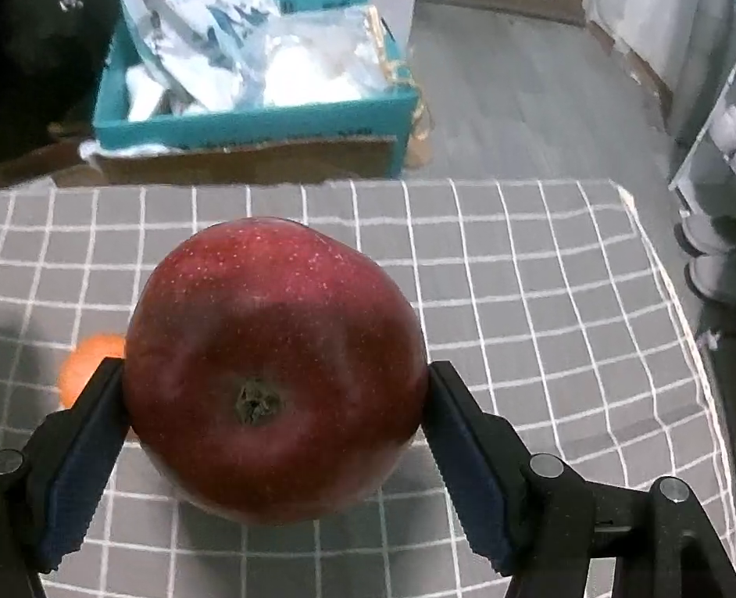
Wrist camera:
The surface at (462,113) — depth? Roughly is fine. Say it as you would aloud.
one hundred eight centimetres
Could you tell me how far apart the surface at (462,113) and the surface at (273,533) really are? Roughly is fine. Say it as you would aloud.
one hundred four centimetres
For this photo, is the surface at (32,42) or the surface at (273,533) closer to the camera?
the surface at (273,533)
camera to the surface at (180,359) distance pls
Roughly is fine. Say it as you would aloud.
nine centimetres
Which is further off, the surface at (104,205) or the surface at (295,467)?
the surface at (104,205)
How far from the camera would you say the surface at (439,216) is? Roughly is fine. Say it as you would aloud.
thirty-six centimetres
